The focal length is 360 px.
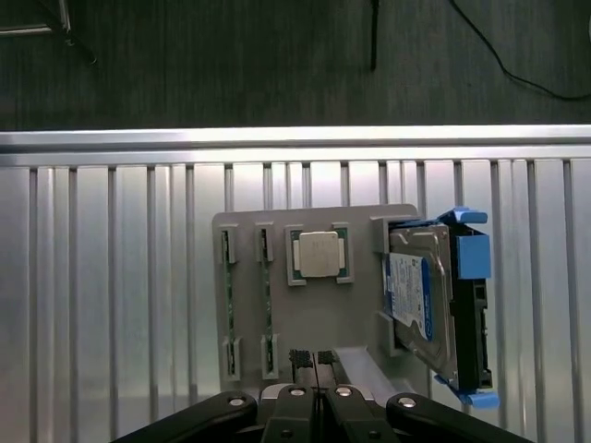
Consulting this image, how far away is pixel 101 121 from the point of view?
1.199m

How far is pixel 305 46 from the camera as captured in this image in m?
1.242

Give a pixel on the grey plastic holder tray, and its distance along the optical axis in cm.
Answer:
(314, 314), 36.3 cm

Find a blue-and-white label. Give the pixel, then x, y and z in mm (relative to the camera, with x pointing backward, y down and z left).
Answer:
(416, 300), at (-276, 57, -92)

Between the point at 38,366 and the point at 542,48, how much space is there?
166.6 cm

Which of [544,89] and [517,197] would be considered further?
[544,89]

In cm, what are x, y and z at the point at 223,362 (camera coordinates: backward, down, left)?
(-36.0, 13.6, 7.1)

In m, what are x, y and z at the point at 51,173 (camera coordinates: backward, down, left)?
(-0.367, -0.054, 0.248)

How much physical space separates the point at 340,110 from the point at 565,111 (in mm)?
809

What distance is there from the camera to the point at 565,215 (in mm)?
386

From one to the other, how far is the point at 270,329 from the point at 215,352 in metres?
0.062

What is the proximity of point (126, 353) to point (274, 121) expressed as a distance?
98.9 cm

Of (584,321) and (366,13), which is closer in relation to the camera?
(584,321)

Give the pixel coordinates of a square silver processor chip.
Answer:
(319, 254)

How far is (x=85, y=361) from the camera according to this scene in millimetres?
361

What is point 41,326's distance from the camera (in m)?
0.361

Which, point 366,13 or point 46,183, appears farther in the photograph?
point 366,13

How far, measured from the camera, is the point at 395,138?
380mm

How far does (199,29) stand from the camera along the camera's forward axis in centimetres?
122.9

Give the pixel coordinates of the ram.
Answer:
[268,300]

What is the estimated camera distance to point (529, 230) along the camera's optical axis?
38.2cm
